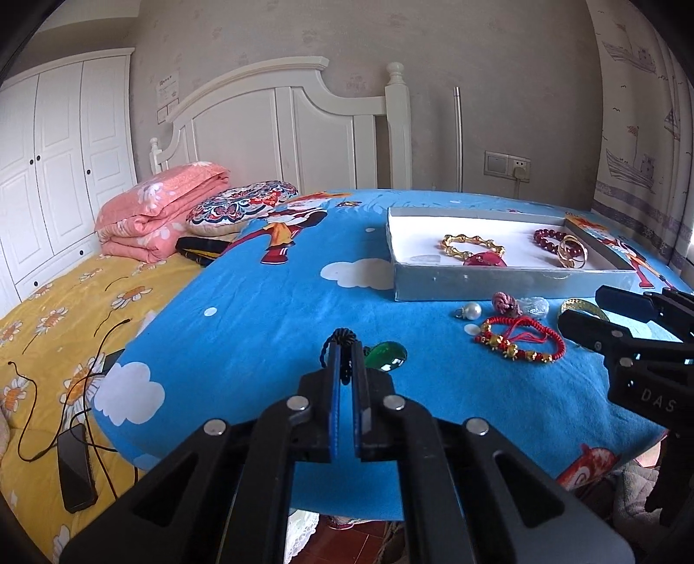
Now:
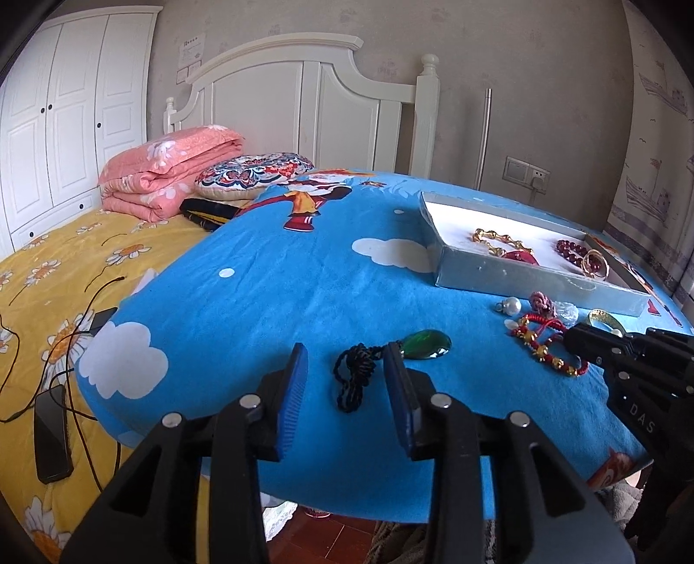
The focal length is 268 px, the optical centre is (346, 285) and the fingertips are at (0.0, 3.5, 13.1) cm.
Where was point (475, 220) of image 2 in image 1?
[445, 226]
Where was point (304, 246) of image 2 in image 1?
[277, 279]
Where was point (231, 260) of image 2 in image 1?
[214, 300]
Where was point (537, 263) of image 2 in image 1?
[502, 263]
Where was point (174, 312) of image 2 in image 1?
[166, 351]
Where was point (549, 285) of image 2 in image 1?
[516, 282]
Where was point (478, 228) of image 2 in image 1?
[447, 234]
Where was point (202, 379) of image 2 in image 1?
[190, 405]
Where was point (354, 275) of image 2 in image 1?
[319, 301]
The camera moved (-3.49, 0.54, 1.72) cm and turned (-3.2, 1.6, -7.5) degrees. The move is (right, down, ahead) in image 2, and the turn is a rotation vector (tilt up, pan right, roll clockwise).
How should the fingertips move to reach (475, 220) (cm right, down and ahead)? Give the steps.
Match in image 1: (445, 226)
Lens distortion: too large to triangulate
Estimated depth ≈ 30.2 cm
Right of the camera ≈ 16.3 cm
Down from the camera ≈ -8.2 cm
From the fingertips = (right, down, depth) - fingertips = (16.3, -8.2, 30.2) - (0.0, 3.5, 13.1) = (16.3, -11.7, 17.1) cm
Is that point where the fingertips would close? no
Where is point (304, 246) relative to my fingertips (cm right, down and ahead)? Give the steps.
Match in image 1: (277, 279)
Lens distortion: small
Without the rotation = (277, 279) rotated by (3.2, -1.6, 7.5) degrees = (271, 254)
Parallax in x = 271 - 304 = -33 px
Pixels from centre = 271 - 346 = -75 px
Depth = (focal length × move right - pixels from centre × move ahead) / parallax = (268 × (-3.49) - (-75) × 1.72) / (-33) = (-935.32 - (-129)) / (-33) = -806.32 / (-33) = 24.4 cm
Right of the camera = (x - centre x) × depth / focal length = (304 - 346) × 24.4 / 268 = -3.8 cm
Down from the camera = (y - centre y) × depth / focal length = (246 - 285) × 24.4 / 268 = -3.6 cm
From the fingertips = (right, down, depth) - fingertips = (-3.8, -3.6, 24.4) - (0.0, 3.5, 13.1) = (-3.8, -7.1, 11.3) cm
Is that point where the fingertips would close? no
